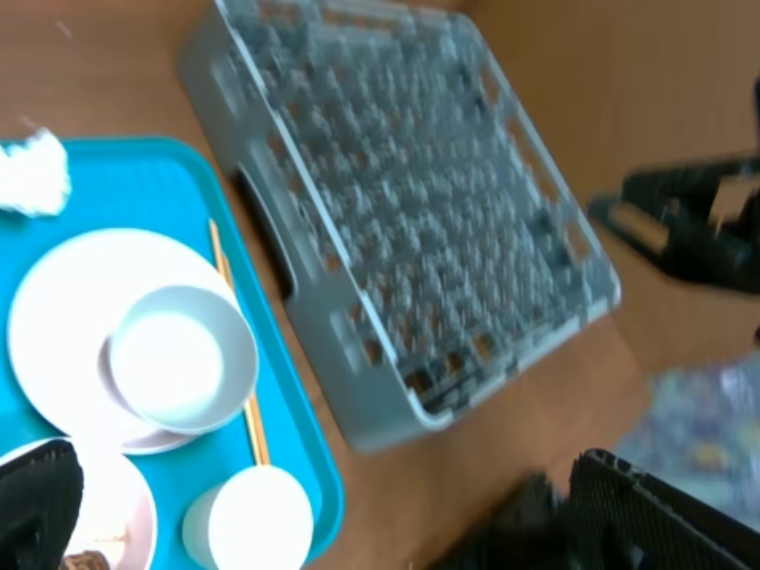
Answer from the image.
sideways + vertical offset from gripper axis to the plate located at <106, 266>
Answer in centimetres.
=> 18.5 cm to the left and 10.3 cm down
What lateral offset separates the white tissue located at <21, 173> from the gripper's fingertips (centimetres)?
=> 23.9 cm to the left
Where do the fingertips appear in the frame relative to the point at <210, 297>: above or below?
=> below
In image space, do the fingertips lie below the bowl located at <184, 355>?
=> yes
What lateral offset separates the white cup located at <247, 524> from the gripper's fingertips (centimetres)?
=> 5.3 cm to the left
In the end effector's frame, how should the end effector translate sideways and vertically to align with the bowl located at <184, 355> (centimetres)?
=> 12.4 cm to the left and 17.8 cm down
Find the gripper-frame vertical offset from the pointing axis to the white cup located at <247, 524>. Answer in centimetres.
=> 22.5 cm down
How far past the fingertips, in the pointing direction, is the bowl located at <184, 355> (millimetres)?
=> 304 mm
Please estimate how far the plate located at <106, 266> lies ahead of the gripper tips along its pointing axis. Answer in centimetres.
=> 32.3 cm
